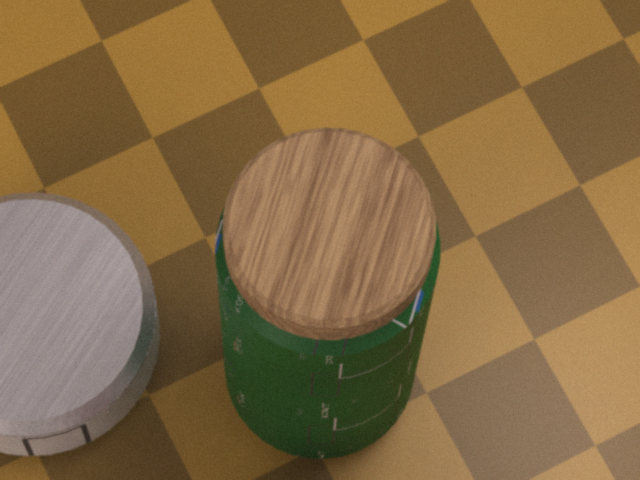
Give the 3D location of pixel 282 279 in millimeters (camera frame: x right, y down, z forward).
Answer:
(-10, 11, 585)

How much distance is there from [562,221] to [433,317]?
5.9 cm

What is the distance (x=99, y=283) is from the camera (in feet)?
2.30

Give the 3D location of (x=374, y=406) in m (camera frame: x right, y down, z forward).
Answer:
(0.017, 0.052, 0.667)

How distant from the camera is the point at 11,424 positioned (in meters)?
0.69

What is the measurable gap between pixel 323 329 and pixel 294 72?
20.3 centimetres

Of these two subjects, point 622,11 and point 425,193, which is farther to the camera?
point 622,11

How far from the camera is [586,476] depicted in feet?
2.36

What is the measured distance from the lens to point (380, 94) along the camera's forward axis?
0.77 metres

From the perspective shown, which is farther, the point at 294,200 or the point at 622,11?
the point at 622,11

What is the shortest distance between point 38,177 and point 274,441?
131 mm

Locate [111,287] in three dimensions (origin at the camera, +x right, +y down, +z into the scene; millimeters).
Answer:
(-69, 16, 702)

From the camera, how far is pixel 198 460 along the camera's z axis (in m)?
0.72

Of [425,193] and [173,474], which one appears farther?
[173,474]

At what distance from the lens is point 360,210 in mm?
592

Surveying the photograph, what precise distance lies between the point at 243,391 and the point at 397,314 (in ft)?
0.33

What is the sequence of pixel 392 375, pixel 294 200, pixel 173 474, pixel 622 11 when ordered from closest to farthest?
pixel 294 200, pixel 392 375, pixel 173 474, pixel 622 11

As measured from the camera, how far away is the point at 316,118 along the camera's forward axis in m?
0.76

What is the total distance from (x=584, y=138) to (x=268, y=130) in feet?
0.37

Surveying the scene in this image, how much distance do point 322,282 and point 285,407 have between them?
3.39 inches

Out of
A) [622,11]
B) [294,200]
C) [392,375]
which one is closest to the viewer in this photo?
[294,200]

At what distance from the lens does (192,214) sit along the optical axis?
0.75 m

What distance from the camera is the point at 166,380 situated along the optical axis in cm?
72.8
